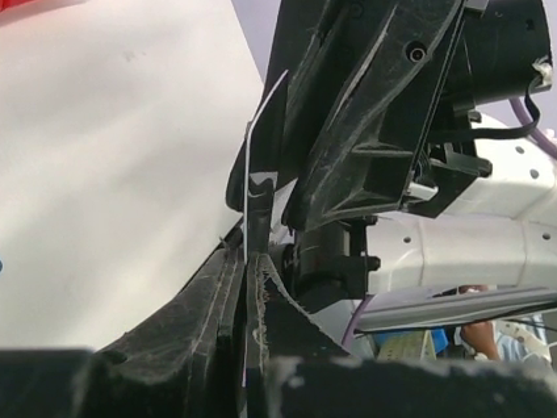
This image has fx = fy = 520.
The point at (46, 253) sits 33.8 cm from the camera.
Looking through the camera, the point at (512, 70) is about 26.0 cm away.
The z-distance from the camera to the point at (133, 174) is 43.5 cm.
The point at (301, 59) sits 18.6 cm from the camera.
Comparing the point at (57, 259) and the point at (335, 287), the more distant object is the point at (335, 287).
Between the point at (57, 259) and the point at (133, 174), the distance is 11.4 cm.
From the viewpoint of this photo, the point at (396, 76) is 18.0 cm away.
